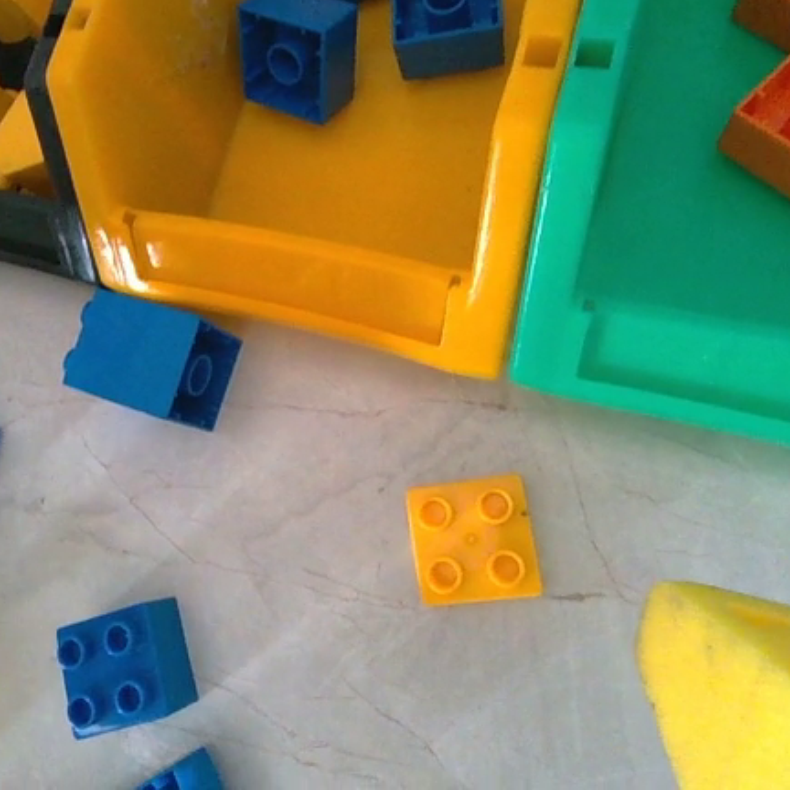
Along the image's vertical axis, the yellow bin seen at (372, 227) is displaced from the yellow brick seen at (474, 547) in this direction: up.
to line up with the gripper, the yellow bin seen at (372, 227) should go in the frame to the left.
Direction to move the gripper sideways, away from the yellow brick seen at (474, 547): left.
